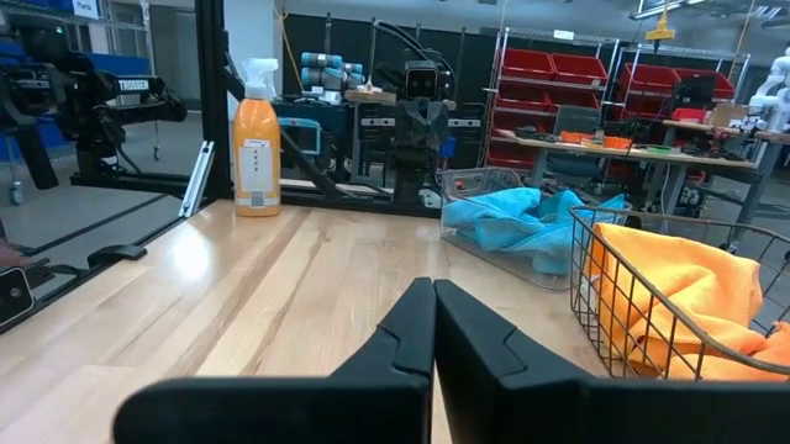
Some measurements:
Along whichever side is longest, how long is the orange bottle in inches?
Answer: approx. 9.7 inches
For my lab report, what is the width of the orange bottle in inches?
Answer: approx. 2.8 inches
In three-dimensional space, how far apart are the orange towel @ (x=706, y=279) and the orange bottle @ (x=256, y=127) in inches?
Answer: approx. 24.2 inches
